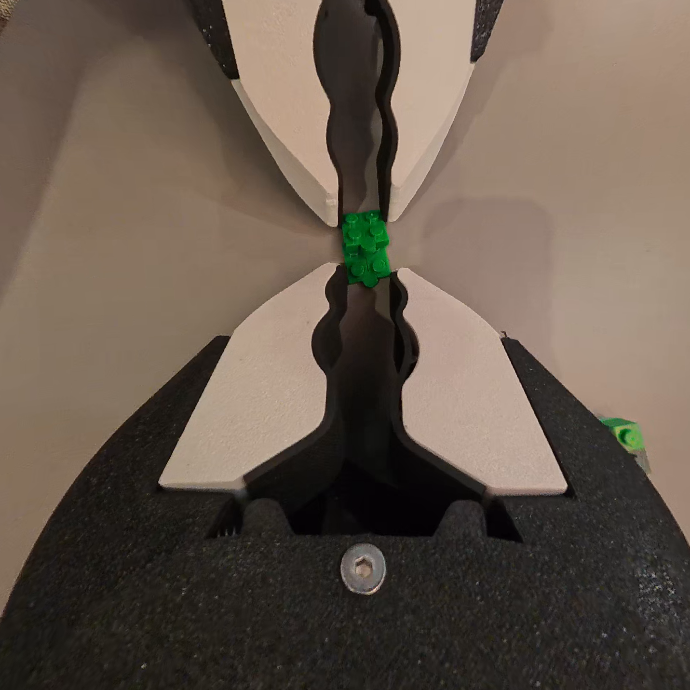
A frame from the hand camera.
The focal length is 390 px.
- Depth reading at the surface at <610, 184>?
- 14.3 centimetres
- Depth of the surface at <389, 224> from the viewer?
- 14.5 centimetres
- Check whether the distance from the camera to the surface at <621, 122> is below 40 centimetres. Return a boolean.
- true
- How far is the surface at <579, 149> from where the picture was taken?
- 14.4 centimetres
